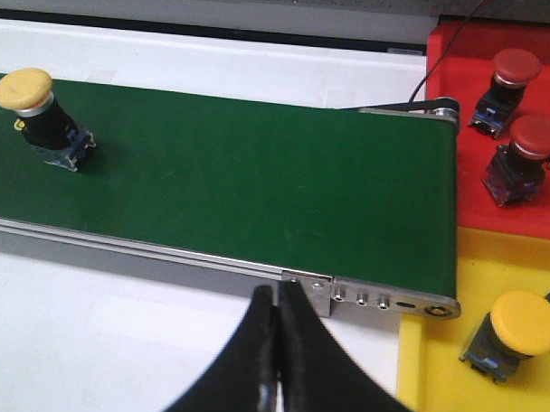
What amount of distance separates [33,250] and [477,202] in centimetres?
39.1

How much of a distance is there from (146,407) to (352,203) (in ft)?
0.677

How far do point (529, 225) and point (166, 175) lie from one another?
0.279 metres

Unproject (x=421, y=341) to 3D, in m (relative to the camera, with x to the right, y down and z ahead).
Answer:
(0.099, 0.092, 0.306)

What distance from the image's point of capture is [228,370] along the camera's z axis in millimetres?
75

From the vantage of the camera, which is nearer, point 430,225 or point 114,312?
point 430,225

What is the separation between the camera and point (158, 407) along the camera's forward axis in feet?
1.056

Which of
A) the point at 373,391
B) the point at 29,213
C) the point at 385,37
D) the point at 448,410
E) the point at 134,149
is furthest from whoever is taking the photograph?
the point at 385,37

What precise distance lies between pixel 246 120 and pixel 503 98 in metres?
0.226

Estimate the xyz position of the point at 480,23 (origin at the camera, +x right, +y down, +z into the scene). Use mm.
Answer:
(210, -186, 455)

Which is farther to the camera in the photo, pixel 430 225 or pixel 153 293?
pixel 153 293

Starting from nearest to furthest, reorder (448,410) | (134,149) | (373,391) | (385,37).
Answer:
(373,391)
(448,410)
(134,149)
(385,37)

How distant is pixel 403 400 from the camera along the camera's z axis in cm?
28.5

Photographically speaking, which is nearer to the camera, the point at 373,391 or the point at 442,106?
the point at 373,391

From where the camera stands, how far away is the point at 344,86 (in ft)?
1.581

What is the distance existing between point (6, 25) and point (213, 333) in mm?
515

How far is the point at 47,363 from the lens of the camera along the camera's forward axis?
34.4 centimetres

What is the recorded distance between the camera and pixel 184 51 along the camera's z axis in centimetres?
53.2

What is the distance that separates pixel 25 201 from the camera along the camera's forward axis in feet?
1.110

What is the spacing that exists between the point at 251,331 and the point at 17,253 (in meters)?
0.383

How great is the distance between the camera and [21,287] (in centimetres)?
38.0

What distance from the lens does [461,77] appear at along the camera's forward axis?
1.562ft

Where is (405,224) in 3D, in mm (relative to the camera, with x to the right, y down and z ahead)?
(90, 13, 307)
